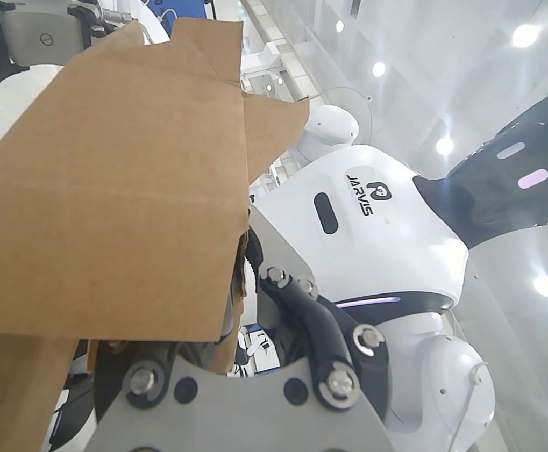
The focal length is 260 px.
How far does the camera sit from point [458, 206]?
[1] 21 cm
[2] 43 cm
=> [2]
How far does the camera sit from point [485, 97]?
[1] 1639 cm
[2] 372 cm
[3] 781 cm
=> [2]
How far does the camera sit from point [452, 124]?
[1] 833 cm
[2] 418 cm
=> [2]
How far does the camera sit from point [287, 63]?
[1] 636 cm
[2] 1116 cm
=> [1]
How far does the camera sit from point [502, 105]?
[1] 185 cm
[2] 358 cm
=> [2]
